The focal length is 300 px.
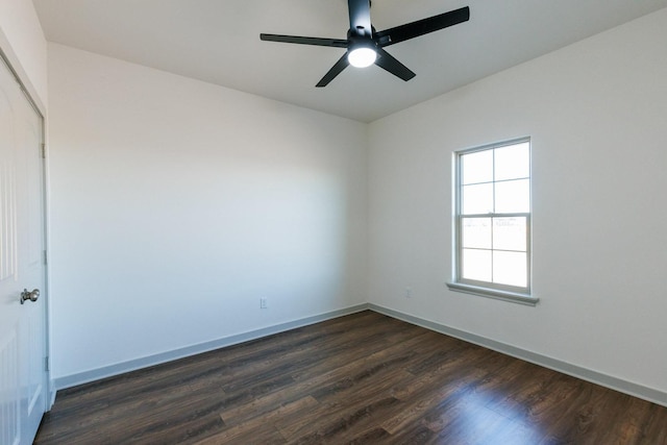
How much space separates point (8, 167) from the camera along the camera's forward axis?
1.51 m

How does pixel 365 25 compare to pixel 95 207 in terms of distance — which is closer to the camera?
pixel 365 25

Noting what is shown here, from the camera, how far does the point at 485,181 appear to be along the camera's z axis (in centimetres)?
329

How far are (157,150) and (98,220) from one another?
2.64 feet

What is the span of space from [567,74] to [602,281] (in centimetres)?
177

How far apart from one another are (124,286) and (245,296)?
1.15 meters

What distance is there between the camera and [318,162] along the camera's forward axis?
402cm

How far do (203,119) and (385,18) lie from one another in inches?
79.0

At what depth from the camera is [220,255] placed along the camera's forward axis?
3211mm

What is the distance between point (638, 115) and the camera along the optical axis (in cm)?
225

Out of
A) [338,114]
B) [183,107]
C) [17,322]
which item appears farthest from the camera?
[338,114]

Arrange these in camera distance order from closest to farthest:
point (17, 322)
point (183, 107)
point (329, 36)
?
point (17, 322), point (329, 36), point (183, 107)

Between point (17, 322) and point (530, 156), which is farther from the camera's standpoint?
point (530, 156)

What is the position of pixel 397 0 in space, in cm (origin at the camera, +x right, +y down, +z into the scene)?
(43, -150, 201)

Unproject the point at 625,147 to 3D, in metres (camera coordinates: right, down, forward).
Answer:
(2.26, -0.58, 2.30)

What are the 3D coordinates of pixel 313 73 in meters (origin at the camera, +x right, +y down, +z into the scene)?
(-0.20, -1.49, 2.98)

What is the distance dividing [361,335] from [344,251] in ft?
3.93

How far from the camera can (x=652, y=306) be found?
2.20 meters

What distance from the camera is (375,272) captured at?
4445mm

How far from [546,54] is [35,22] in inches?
158

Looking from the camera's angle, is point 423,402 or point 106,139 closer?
point 423,402

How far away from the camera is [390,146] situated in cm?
421

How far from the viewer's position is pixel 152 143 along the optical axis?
111 inches
